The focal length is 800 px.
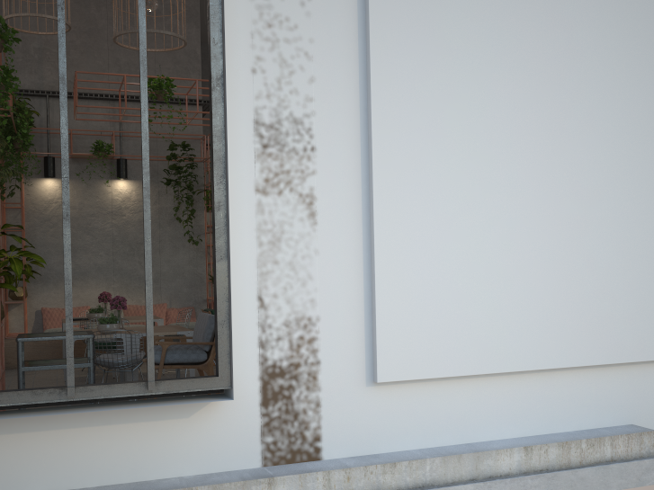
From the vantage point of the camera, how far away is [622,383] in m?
6.31

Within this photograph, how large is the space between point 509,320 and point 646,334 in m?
1.29

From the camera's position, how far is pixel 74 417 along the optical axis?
499 centimetres

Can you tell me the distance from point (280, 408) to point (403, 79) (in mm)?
2461

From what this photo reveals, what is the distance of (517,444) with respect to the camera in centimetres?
575

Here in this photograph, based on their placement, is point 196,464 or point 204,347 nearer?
point 196,464

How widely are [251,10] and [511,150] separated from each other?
2.14 meters

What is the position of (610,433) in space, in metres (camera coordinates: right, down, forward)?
(2.19, 1.46, 6.00)

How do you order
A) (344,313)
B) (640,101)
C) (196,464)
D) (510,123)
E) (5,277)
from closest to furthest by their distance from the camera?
(196,464) → (344,313) → (510,123) → (640,101) → (5,277)

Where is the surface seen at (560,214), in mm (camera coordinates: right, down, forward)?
(1808, -237, 6085)

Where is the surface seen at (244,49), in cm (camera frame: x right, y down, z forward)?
(-55, -130, 542)

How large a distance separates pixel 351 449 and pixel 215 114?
245 cm

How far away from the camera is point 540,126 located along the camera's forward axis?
6051mm

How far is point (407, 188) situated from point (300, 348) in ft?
4.47

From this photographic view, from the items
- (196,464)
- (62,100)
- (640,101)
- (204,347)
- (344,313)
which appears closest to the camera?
(62,100)

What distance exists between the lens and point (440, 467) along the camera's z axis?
17.9 feet

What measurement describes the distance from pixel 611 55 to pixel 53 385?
8525 mm

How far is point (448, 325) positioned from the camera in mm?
5747

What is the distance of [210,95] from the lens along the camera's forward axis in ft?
16.4

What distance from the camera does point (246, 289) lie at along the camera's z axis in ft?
17.6

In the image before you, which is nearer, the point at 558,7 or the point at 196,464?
the point at 196,464

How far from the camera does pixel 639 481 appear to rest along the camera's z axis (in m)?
5.91
